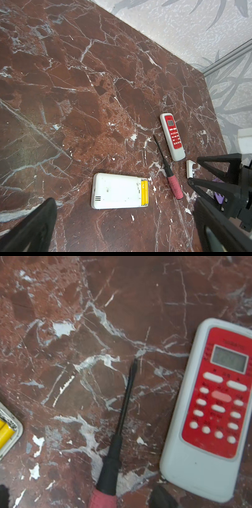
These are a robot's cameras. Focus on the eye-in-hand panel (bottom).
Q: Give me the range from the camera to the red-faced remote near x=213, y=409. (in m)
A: That's 0.188 m.
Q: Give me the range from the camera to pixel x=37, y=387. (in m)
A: That's 0.181 m.
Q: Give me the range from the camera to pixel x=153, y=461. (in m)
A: That's 0.191 m.
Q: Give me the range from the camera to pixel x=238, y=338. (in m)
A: That's 0.202 m.
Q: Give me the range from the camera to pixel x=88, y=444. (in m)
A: That's 0.183 m.
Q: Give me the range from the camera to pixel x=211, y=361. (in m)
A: That's 0.195 m.
